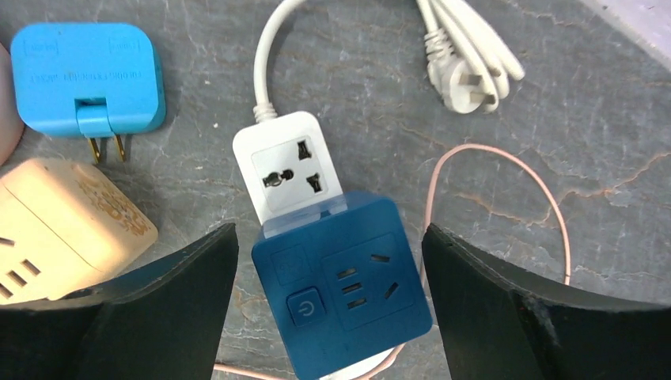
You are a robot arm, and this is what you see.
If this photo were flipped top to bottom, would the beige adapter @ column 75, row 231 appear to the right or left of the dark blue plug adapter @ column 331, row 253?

Left

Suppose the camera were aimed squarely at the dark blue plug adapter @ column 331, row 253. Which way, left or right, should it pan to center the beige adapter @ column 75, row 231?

Left

